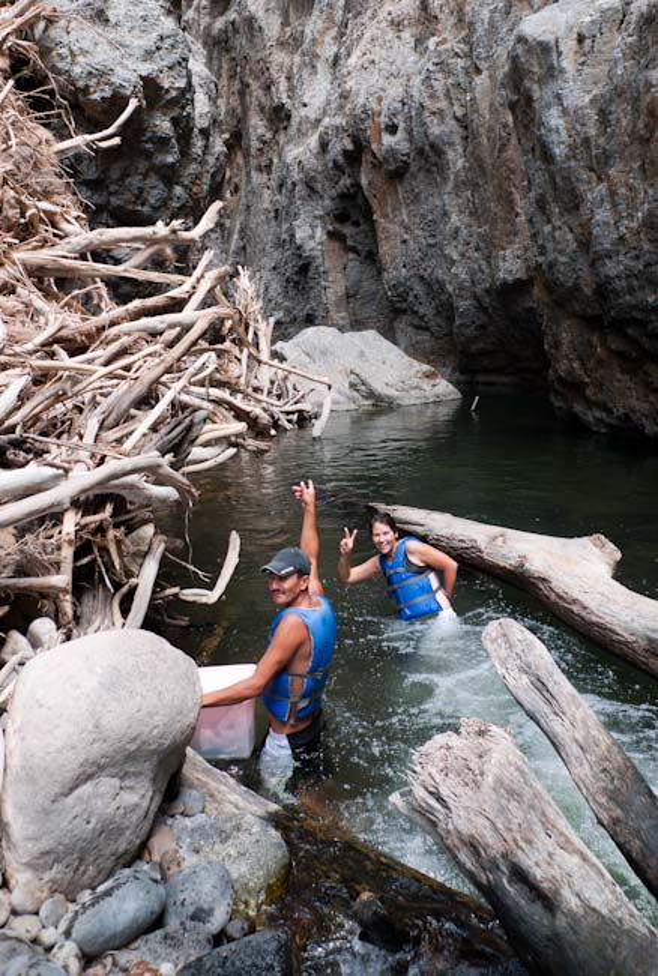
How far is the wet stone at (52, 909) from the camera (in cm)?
297.7
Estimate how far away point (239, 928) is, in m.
3.104
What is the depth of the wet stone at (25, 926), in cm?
289.3
